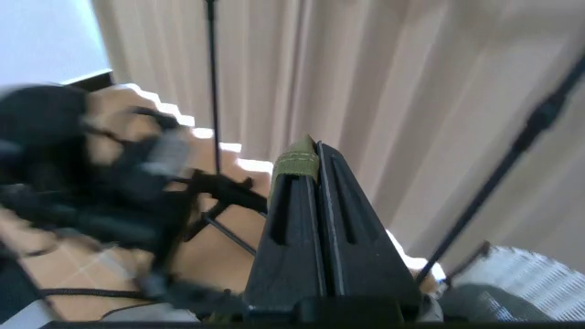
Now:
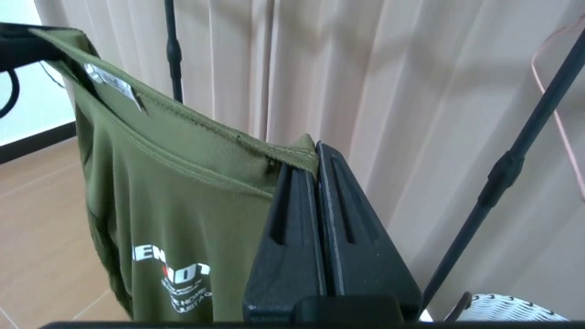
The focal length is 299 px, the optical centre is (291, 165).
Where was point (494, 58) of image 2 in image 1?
[549, 1]
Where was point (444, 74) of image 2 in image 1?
[489, 22]
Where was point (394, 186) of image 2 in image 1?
[423, 144]
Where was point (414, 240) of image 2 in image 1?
[439, 200]
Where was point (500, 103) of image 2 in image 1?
[548, 53]
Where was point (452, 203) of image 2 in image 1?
[483, 162]
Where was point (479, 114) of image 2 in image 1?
[522, 66]
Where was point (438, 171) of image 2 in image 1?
[471, 128]
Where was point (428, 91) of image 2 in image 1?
[468, 41]
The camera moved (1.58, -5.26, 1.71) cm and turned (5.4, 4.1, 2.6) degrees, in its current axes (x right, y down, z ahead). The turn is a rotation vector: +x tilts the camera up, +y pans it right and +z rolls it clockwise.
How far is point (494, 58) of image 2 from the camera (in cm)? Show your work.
Match in image 1: (549, 1)
Lens distortion: small
Without the rotation = (549, 1) rotated by (-5.4, -4.1, -2.6) degrees = (497, 34)
Parallax in y = 34 - 58 = -24 px
Pixels from centre = 34 - 165 = -131 px
Depth = (focal length × move down - pixels from centre × move ahead) / parallax = (299 × (-5.26) - (-131) × 1.71) / (-24) = (-1572.74 - (-224.01)) / (-24) = -1348.73 / (-24) = 56.2 cm
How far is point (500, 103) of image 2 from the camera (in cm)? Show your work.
Match in image 1: (548, 53)
Lens distortion: small
Without the rotation = (548, 53) rotated by (-5.4, -4.1, -2.6) degrees = (502, 79)
Parallax in y = 79 - 103 = -24 px
Pixels from centre = 79 - 165 = -86 px
Depth = (focal length × move down - pixels from centre × move ahead) / parallax = (299 × (-5.26) - (-86) × 1.71) / (-24) = (-1572.74 - (-147.06)) / (-24) = -1425.68 / (-24) = 59.4 cm
